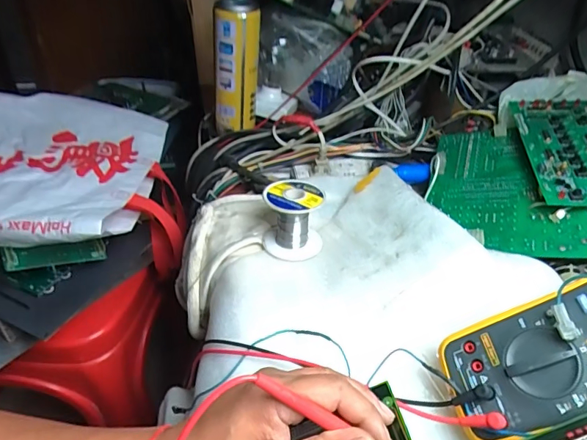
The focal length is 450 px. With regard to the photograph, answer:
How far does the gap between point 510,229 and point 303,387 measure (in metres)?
0.300

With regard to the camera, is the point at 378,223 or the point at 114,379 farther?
the point at 114,379

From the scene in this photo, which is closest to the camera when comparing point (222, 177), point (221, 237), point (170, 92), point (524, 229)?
point (524, 229)

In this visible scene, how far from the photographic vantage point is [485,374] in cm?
31.5

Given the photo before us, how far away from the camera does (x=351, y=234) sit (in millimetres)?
495

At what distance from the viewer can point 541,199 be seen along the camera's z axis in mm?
461

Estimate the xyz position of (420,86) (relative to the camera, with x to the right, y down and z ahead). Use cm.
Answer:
(20.1, -21.2, 71.2)

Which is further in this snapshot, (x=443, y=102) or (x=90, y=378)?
(x=443, y=102)

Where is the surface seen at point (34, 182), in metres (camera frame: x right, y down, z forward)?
(-0.341, -0.050, 0.588)

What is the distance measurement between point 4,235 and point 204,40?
56.4 cm

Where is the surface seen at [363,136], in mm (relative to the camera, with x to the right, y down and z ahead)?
(102, -121, 653)

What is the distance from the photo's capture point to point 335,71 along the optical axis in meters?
0.744

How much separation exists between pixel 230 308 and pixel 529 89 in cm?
50.6

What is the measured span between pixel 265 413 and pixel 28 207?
435 mm

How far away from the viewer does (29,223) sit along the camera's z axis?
52.4 centimetres

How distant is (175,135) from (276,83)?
29.1cm

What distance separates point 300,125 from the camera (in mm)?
601

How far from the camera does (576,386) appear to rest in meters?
0.278

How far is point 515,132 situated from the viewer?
0.563 meters

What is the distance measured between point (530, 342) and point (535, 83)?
0.459 m

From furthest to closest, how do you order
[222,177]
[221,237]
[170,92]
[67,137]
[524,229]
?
1. [170,92]
2. [67,137]
3. [222,177]
4. [221,237]
5. [524,229]

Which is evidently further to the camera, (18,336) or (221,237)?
(18,336)

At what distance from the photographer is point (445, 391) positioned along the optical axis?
324 millimetres
